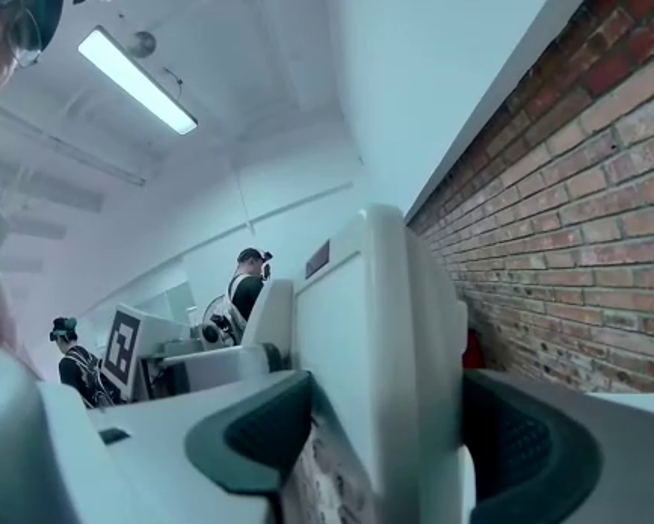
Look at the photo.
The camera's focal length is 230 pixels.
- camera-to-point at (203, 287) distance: 263 centimeters
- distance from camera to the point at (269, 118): 240 centimeters
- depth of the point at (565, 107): 26 centimeters
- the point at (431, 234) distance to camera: 151 centimeters
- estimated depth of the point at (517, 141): 45 centimeters
